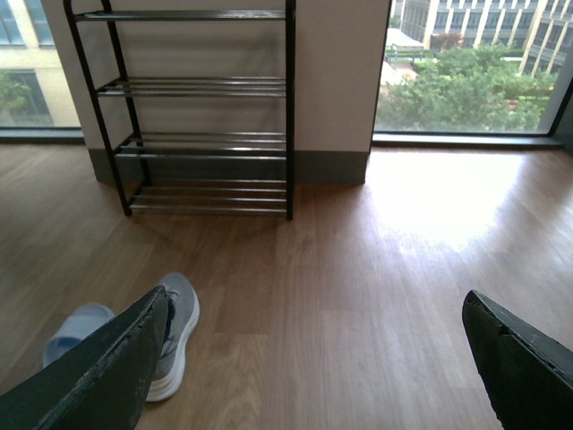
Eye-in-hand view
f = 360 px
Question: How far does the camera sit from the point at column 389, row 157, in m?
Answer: It's roughly 1.456 m from the lens.

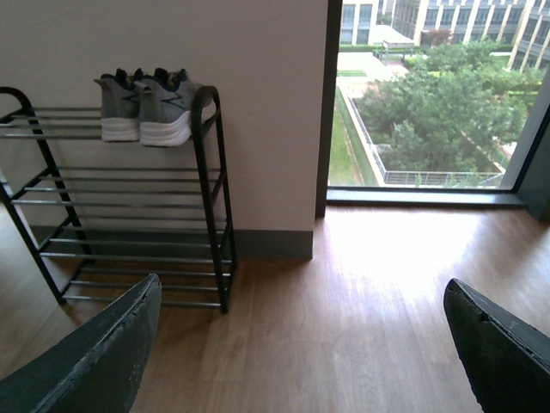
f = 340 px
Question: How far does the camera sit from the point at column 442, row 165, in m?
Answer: It's roughly 1.419 m from the lens.

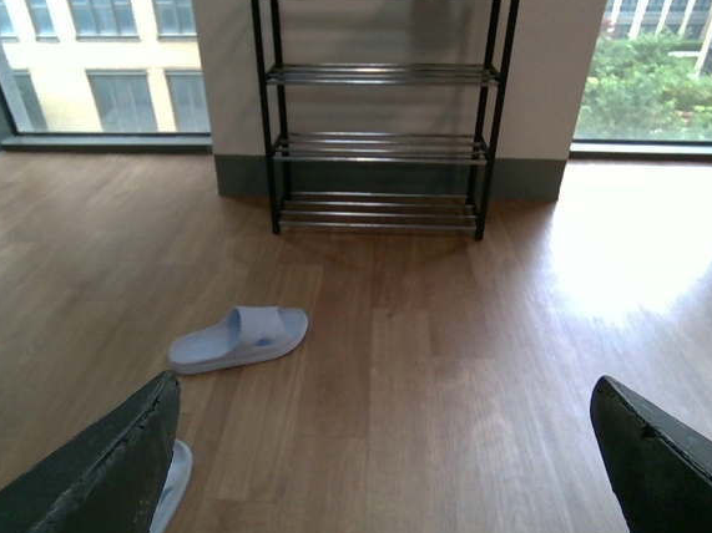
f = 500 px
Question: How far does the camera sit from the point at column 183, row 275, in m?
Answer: It's roughly 1.042 m from the lens.

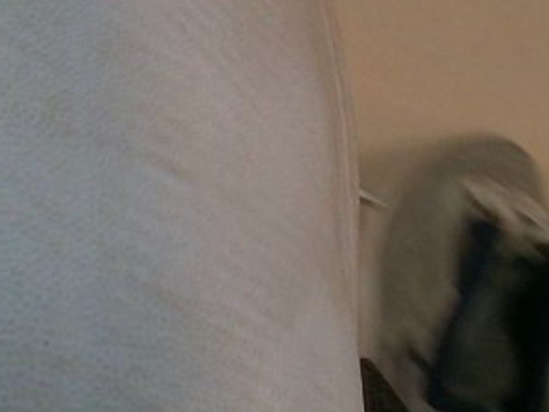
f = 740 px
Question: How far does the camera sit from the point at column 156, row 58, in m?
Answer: It's roughly 0.067 m from the lens.

